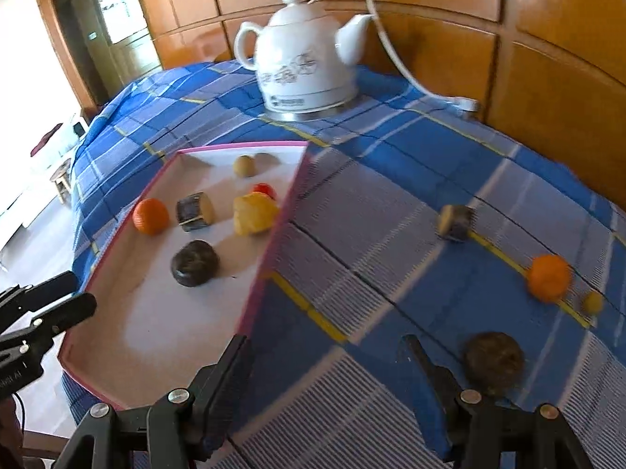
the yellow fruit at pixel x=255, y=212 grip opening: 3.6 cm.
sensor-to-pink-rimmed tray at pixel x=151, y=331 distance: 21.7 cm.
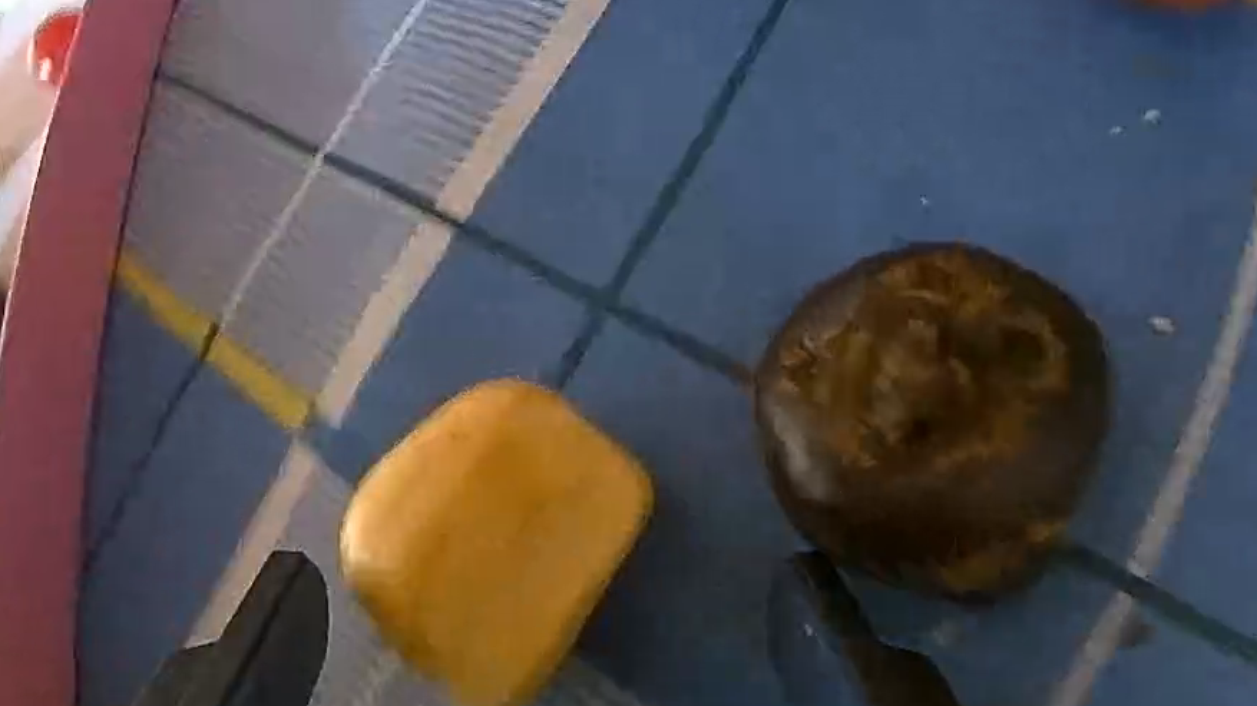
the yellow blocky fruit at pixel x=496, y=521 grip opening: 3.4 cm.
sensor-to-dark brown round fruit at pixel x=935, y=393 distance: 10.1 cm.
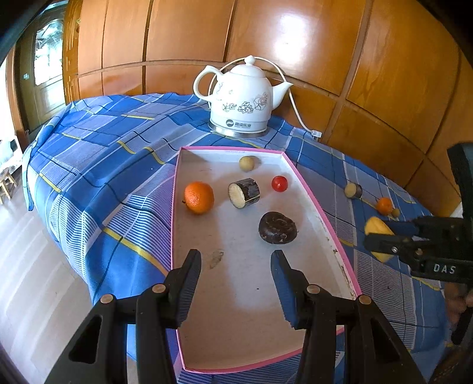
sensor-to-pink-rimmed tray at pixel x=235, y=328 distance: 14.1 cm.
